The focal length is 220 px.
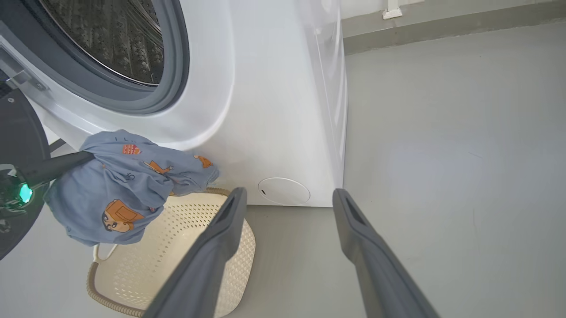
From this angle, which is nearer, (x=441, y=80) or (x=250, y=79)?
(x=250, y=79)

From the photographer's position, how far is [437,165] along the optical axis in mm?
462

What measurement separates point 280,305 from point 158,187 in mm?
290

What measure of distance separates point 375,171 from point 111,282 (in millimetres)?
594

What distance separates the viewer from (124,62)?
1.422 ft

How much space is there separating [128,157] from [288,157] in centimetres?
21.8

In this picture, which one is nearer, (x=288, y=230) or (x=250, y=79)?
(x=250, y=79)

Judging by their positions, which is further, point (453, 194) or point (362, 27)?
point (362, 27)

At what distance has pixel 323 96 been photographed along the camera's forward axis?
271 millimetres

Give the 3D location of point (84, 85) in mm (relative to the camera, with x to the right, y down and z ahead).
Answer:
(-346, -127, 362)

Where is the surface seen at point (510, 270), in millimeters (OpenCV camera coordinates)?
(350, 173, 311)

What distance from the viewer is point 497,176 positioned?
16.00 inches

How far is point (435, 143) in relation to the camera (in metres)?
0.497

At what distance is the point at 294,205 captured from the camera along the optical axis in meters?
0.478

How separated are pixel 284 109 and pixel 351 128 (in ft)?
1.270

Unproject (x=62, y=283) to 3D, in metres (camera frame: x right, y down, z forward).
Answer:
(-0.606, 0.346, 0.553)

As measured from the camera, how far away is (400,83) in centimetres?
67.0

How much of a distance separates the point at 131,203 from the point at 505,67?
0.940m

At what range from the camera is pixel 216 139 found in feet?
1.142

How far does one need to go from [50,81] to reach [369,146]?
2.178 feet

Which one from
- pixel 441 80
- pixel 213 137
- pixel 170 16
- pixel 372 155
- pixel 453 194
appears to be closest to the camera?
pixel 170 16

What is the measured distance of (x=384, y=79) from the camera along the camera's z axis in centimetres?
71.1

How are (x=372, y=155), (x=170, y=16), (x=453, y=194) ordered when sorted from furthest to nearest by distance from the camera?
(x=372, y=155), (x=453, y=194), (x=170, y=16)
